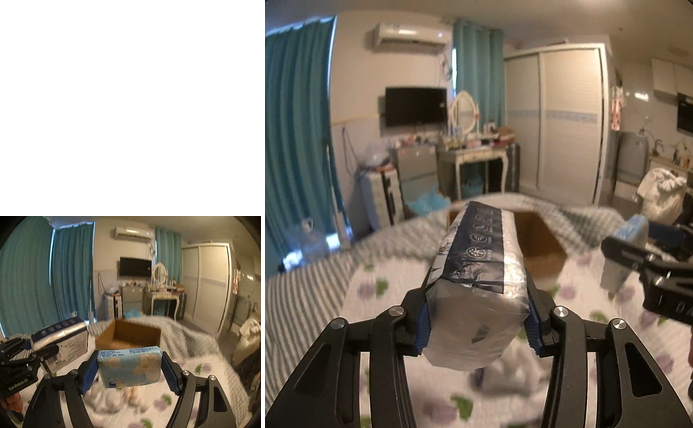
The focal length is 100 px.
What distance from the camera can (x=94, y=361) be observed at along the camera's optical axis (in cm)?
9.3

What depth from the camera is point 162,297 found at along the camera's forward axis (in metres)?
1.963

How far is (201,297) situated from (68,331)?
251.8 cm

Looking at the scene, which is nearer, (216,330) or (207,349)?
(207,349)

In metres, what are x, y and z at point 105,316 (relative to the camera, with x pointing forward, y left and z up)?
(2.050, 0.511, 0.194)

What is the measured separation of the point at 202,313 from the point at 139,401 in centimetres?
238.2

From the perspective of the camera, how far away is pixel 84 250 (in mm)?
1486

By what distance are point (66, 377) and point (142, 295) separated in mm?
2163

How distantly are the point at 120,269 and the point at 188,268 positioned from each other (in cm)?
175.4

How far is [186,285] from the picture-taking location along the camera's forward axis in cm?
222.8

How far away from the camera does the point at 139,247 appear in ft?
5.751

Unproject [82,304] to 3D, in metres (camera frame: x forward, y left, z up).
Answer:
(1.972, 1.027, 0.462)

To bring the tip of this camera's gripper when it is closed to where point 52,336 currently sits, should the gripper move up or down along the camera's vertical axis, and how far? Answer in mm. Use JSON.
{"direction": "up", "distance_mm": 18}

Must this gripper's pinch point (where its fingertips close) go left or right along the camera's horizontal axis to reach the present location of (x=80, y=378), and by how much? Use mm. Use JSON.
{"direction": "left", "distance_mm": 39}

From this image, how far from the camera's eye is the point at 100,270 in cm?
177.7

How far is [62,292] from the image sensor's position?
168.9 cm

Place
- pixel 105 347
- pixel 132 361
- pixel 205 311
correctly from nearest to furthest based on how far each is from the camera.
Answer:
pixel 132 361
pixel 105 347
pixel 205 311

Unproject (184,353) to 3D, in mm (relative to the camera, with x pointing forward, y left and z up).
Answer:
(410, -255, -131)

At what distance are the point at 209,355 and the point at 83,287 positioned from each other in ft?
7.316

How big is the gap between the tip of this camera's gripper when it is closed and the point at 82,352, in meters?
0.107

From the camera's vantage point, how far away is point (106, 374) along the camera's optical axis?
0.104 meters

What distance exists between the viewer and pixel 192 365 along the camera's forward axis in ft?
1.057

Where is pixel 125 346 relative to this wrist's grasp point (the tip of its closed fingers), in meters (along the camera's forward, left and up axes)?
(0.335, 0.026, -0.062)

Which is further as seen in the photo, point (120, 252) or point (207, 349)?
point (120, 252)

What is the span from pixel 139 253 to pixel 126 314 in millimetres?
1444

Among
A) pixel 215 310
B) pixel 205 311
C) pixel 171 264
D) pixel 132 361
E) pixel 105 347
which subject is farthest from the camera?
pixel 171 264
